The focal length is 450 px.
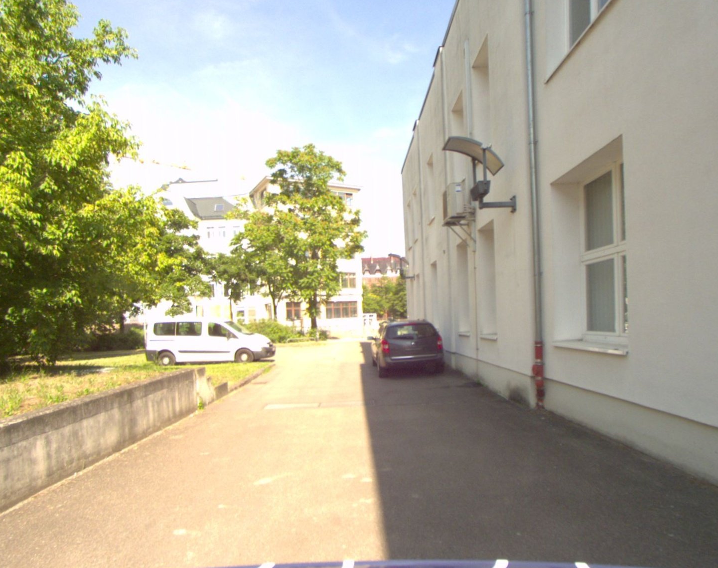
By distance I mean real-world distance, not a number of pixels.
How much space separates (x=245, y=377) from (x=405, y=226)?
12736mm

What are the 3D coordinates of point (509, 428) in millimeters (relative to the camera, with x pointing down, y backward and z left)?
(2108, -6448, -2198)

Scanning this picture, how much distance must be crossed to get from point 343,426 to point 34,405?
164 inches

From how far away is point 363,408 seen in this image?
8606mm

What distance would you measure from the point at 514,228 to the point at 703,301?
13.3ft

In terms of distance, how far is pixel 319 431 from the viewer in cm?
677

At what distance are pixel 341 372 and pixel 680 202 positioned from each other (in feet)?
37.1

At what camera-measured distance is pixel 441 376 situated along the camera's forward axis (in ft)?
38.2

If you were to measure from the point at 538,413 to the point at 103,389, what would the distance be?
657cm

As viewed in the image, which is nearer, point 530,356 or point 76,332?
point 530,356

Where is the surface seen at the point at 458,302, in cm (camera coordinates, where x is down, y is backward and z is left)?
(52, -1181, -257)

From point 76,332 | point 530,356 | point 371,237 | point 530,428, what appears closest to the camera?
point 530,428

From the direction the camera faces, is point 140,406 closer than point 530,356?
Yes

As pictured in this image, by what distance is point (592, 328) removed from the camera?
6.49m

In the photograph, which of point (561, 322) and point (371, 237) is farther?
point (371, 237)

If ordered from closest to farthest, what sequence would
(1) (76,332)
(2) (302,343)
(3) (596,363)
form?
1. (3) (596,363)
2. (1) (76,332)
3. (2) (302,343)

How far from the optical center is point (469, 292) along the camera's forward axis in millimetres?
10589

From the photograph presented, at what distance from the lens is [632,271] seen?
15.2 feet

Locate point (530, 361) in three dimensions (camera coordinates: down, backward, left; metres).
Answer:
(1.21, -6.97, -2.65)

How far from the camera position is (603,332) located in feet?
21.1

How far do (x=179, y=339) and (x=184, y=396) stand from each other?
1001cm

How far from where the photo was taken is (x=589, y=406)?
5.51 metres

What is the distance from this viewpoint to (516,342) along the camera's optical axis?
760 cm
